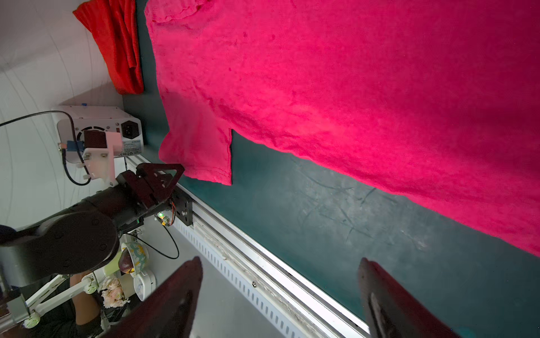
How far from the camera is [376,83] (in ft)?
0.55

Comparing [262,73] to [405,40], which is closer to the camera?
[405,40]

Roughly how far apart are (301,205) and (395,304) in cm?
17.1

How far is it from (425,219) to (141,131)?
593 millimetres

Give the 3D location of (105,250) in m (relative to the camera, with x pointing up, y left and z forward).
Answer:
(-0.096, 0.205, 0.233)

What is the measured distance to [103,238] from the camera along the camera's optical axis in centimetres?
23.2

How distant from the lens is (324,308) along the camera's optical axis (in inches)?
9.65

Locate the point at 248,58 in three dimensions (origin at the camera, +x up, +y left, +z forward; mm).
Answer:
(131, 30, 246)

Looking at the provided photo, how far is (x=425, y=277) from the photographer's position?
0.568ft

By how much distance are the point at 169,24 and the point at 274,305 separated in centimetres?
47.8

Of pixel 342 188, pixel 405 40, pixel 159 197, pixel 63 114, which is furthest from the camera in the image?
pixel 63 114

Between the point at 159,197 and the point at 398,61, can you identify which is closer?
the point at 398,61

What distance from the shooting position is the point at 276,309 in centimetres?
30.1

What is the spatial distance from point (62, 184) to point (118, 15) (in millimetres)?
470

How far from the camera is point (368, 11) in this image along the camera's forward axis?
162mm

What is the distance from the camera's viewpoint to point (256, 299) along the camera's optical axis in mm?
327

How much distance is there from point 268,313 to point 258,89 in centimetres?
32.5

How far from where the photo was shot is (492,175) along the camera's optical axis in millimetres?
136

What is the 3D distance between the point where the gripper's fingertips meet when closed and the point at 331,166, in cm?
13.8

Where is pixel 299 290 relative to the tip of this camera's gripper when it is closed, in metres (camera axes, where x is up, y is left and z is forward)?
(-0.111, -0.038, 0.171)

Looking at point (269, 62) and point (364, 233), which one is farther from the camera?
point (269, 62)

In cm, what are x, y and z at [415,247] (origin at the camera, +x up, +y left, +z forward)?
(-6.9, -13.2, 17.4)

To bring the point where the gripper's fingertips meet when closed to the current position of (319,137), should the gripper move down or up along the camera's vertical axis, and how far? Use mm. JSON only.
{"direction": "up", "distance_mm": 81}

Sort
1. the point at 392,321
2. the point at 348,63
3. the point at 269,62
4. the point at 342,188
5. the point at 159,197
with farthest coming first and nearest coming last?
the point at 159,197 → the point at 269,62 → the point at 342,188 → the point at 348,63 → the point at 392,321

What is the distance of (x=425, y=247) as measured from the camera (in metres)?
0.17

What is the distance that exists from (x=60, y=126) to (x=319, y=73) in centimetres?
51.0

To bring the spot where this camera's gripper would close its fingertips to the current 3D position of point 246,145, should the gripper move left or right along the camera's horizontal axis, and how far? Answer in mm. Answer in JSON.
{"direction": "left", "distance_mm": 38}
